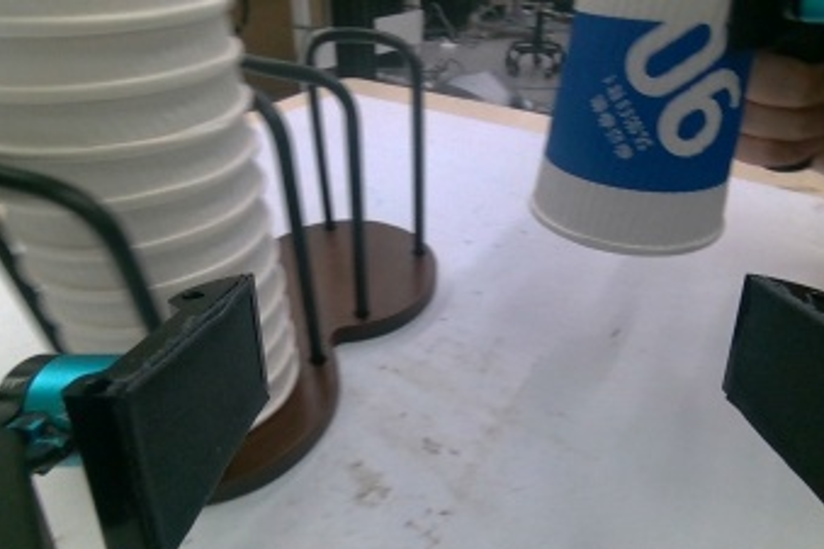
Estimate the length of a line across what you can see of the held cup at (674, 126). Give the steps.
True size ≈ 6.4 cm
Edges: (556, 106), (738, 138)
Size in pixels = √((738 - 556)² + (138 - 106)²) = 185 px
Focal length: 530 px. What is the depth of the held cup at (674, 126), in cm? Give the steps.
Distance from the camera = focal length · true size / size in pixels = 530 · 6.4 / 185 = 18.3 cm
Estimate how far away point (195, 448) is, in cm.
7.7
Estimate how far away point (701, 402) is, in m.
0.25
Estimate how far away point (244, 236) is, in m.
0.17
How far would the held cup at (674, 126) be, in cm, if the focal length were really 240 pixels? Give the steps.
Distance from the camera = focal length · true size / size in pixels = 240 · 6.4 / 185 = 8.3 cm
